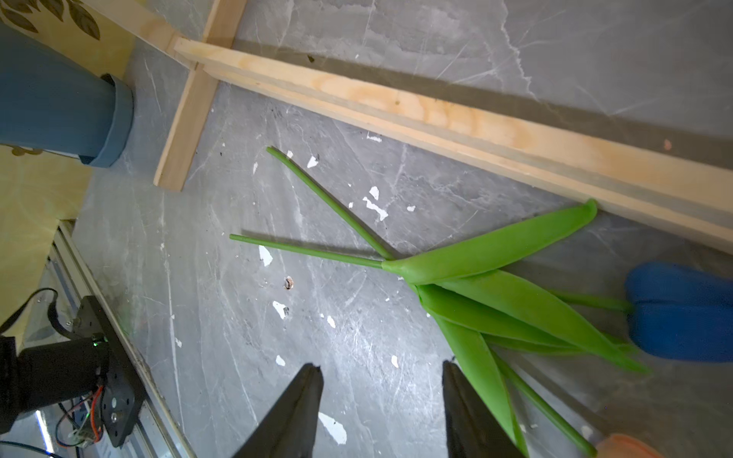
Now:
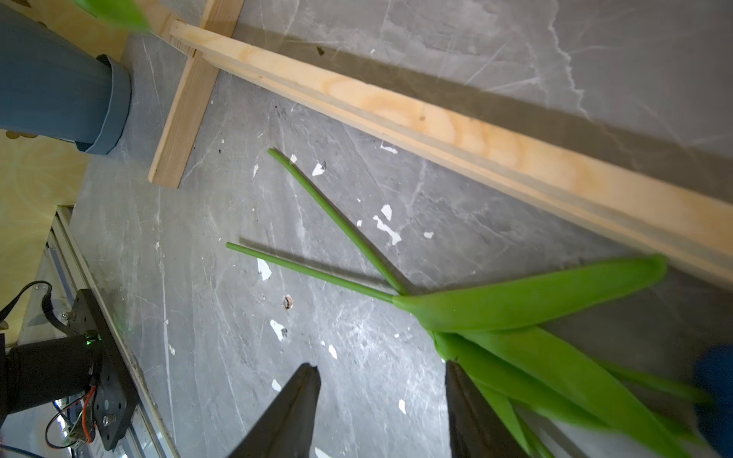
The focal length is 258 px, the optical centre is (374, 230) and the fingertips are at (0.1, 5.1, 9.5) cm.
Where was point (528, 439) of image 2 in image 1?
[503, 371]
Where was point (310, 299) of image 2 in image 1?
[309, 278]
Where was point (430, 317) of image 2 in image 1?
[413, 274]
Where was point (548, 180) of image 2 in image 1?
[494, 141]
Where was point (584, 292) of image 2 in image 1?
[535, 235]
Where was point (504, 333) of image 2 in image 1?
[474, 278]
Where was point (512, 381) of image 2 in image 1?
[483, 318]
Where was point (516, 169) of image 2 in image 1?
[471, 135]
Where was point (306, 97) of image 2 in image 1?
[300, 97]
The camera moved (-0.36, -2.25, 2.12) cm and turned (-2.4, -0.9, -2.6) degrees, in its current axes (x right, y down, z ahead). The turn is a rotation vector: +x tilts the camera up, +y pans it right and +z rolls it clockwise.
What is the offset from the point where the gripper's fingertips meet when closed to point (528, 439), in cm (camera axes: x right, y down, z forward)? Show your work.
Match in image 1: (503, 371)
Lens distortion: small
Without the rotation = (503, 371) rotated by (2.4, 0.9, 2.6) degrees = (499, 364)
Shift in y = 364 - 439 = -75 px
Pixels from centre = 364 - 230 = 134 px
Depth = (focal length · move down - pixels from centre · move ahead) / shift = (258 · (-2.25) - 134 · 2.12) / (-75) = (-580.5 - 284.08) / (-75) = -864.58 / (-75) = 11.5 cm
Right of the camera ≈ 6.9 cm
Down from the camera ≈ 8.7 cm
Offset = (right, down, depth) - fingertips = (6.9, 8.7, 11.5) - (0.1, 5.1, 9.5) = (6.8, 3.6, 2.0) cm
Between the fingers? no
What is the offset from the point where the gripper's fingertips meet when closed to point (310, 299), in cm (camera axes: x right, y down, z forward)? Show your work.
Match in image 1: (309, 278)
Lens distortion: small
Without the rotation = (309, 278) rotated by (2.4, 0.9, 2.6) degrees = (312, 264)
Shift in y = 264 - 299 = -35 px
Pixels from centre = 264 - 230 = 34 px
Depth = (focal length · move down - pixels from centre · move ahead) / shift = (258 · (-2.25) - 34 · 2.12) / (-35) = (-580.5 - 72.08) / (-35) = -652.58 / (-35) = 18.6 cm
Right of the camera ≈ -4.6 cm
Down from the camera ≈ 4.7 cm
Offset = (right, down, depth) - fingertips = (-4.6, 4.7, 18.6) - (0.1, 5.1, 9.5) = (-4.7, -0.4, 9.1) cm
Between the fingers? no
